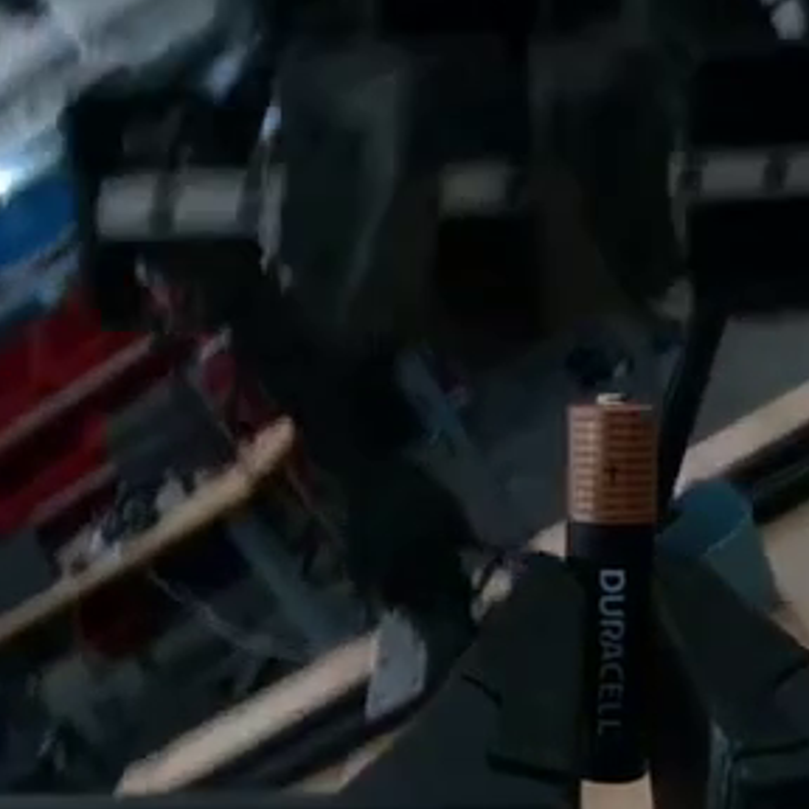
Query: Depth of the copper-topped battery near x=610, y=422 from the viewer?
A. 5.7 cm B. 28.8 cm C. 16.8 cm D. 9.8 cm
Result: D
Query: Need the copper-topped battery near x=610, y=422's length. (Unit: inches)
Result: 0.5 in
